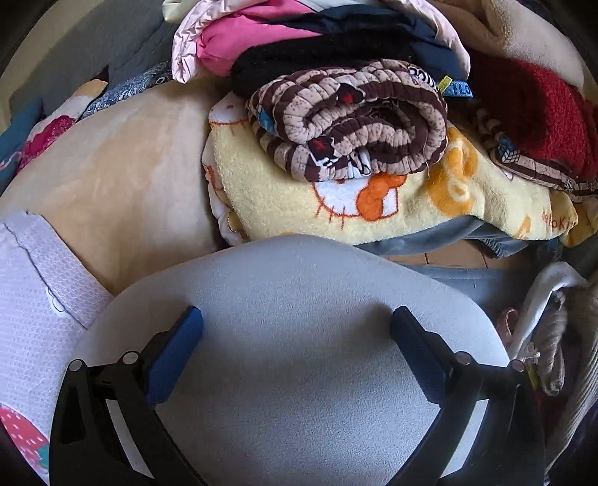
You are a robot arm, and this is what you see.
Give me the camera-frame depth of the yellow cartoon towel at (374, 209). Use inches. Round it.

7

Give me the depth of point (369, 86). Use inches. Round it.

5

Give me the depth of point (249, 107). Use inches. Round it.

7

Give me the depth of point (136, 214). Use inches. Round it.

7

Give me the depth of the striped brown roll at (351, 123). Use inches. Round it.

6

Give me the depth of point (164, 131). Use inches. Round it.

8

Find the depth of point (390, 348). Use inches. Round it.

4

